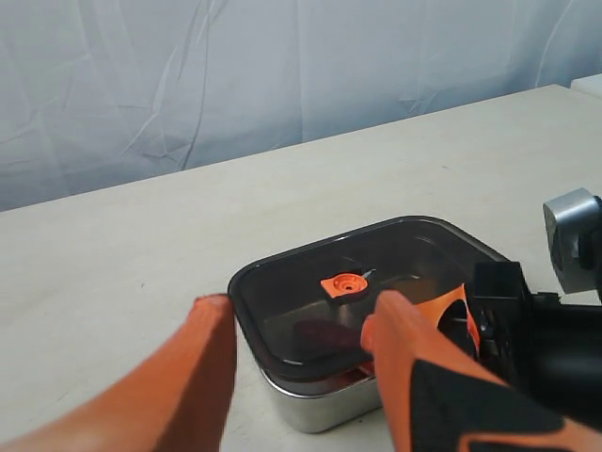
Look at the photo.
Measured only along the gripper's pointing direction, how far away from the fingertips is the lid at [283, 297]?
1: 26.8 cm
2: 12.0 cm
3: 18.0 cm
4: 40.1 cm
1: 26.8 cm

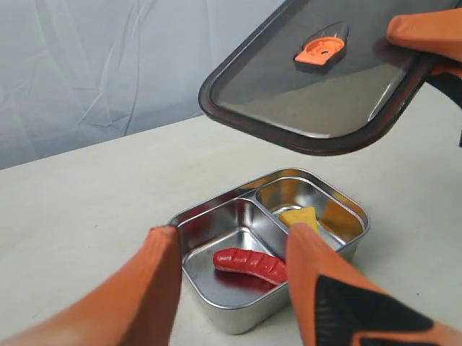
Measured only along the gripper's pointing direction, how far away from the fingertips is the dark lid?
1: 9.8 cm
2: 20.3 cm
1: 9.8 cm

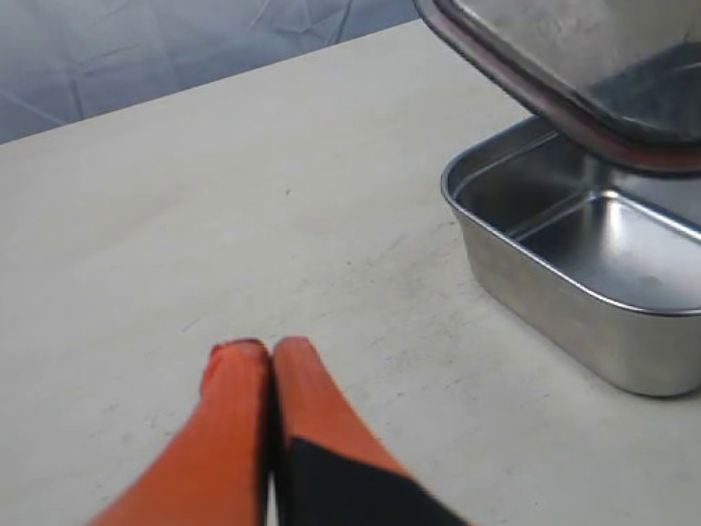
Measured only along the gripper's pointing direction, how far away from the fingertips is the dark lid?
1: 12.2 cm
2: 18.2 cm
2: 18.2 cm

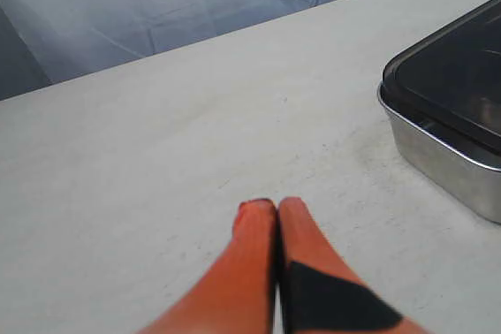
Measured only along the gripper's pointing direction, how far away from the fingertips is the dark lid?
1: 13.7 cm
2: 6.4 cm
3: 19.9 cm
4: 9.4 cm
3: 19.9 cm

